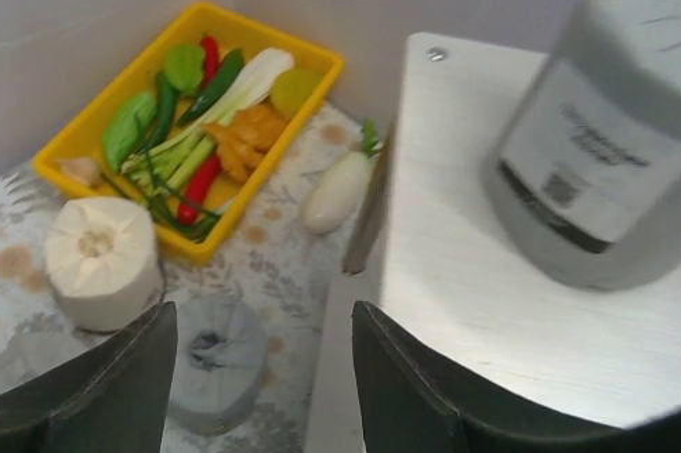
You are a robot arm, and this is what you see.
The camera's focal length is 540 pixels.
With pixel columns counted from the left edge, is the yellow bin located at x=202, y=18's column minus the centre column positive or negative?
negative
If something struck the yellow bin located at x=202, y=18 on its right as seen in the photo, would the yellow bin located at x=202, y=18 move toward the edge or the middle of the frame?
the edge
